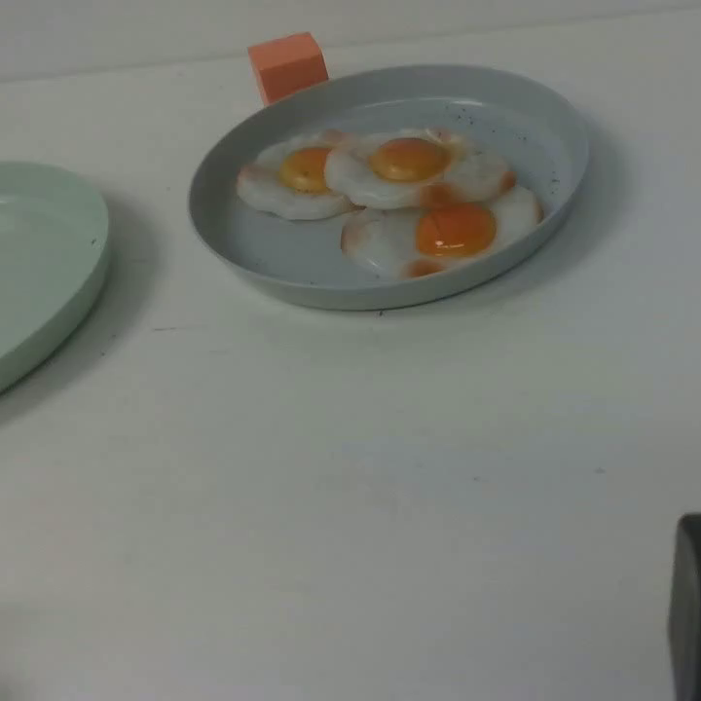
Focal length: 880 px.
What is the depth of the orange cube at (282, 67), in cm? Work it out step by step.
Actual size ≈ 3.9 cm
Opposite edges: (256, 76), (322, 55)
Size in the image = √((322 - 256)² + (76 - 55)²) = 69 px
Distance from the camera = focal length · actual size / size in the image = 880 · 3.9 / 69 = 49.7 cm
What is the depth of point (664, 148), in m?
0.47
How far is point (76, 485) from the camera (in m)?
0.34
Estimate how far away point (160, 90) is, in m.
0.58
